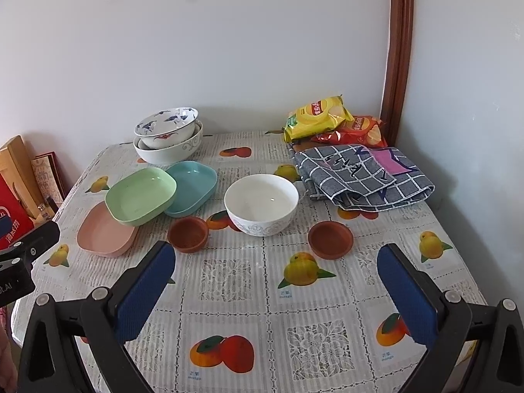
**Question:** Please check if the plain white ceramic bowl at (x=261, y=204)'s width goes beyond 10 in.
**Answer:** no

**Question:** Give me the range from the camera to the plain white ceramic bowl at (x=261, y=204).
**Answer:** about 43.0 cm

